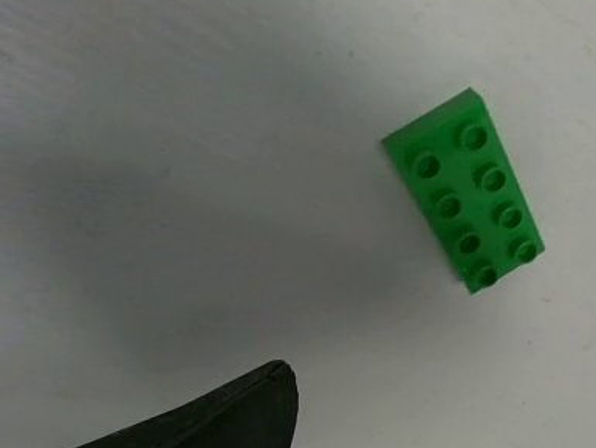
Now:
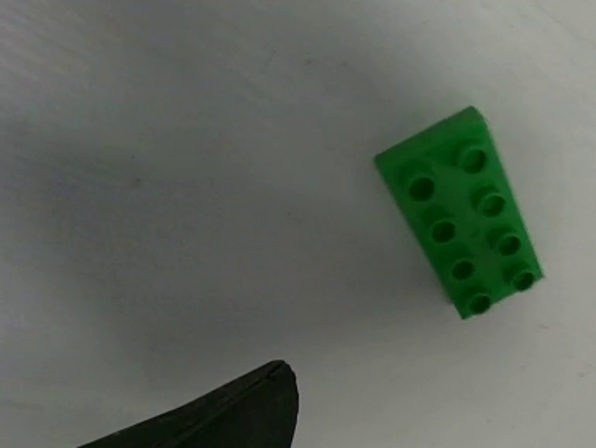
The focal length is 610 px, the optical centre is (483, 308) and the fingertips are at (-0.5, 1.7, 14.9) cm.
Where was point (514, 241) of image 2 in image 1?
[516, 214]
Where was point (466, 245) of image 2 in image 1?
[471, 220]
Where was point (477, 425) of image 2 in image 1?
[488, 401]
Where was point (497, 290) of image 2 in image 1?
[503, 263]
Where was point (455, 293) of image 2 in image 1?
[463, 267]
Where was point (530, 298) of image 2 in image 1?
[533, 271]
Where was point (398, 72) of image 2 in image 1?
[400, 59]
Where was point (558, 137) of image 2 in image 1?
[551, 114]
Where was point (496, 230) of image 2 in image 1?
[498, 204]
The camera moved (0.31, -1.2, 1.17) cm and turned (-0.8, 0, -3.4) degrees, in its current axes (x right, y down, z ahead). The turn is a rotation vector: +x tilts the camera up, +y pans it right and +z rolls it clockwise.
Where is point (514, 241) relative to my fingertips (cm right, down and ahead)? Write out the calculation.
Match in image 1: (516, 214)
Lens distortion: small
Without the rotation = (516, 214) rotated by (0.8, 0, 3.4) degrees = (522, 207)
Disparity in y = 207 - 241 = -34 px
Pixels from centre = 207 - 308 = -101 px
Depth = (focal length · move down - pixels from centre · move ahead) / disparity = (610 · (-1.2) - (-101) · 1.17) / (-34) = (-732 - (-118.17)) / (-34) = -613.83 / (-34) = 18.1 cm
Right of the camera = (x - centre x) · depth / focal length = (514 - 483) · 18.1 / 610 = 0.9 cm
Down from the camera = (y - centre y) · depth / focal length = (241 - 308) · 18.1 / 610 = -2.0 cm
From the fingertips = (right, down, depth) - fingertips = (0.9, -2.0, 18.1) - (-0.5, 1.7, 14.9) = (1.4, -3.7, 3.2) cm
Between the fingers? no
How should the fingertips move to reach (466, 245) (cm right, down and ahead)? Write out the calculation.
Match in image 1: (471, 220)
Lens distortion: small
Without the rotation = (471, 220) rotated by (0.8, 0, 3.4) degrees = (476, 211)
Disparity in y = 211 - 245 = -34 px
Pixels from centre = 211 - 308 = -97 px
Depth = (focal length · move down - pixels from centre · move ahead) / disparity = (610 · (-1.2) - (-97) · 1.17) / (-34) = (-732 - (-113.49)) / (-34) = -618.51 / (-34) = 18.2 cm
Right of the camera = (x - centre x) · depth / focal length = (466 - 483) · 18.2 / 610 = -0.5 cm
Down from the camera = (y - centre y) · depth / focal length = (245 - 308) · 18.2 / 610 = -1.9 cm
From the fingertips = (right, down, depth) - fingertips = (-0.5, -1.9, 18.2) - (-0.5, 1.7, 14.9) = (0.0, -3.6, 3.3) cm
Between the fingers? no
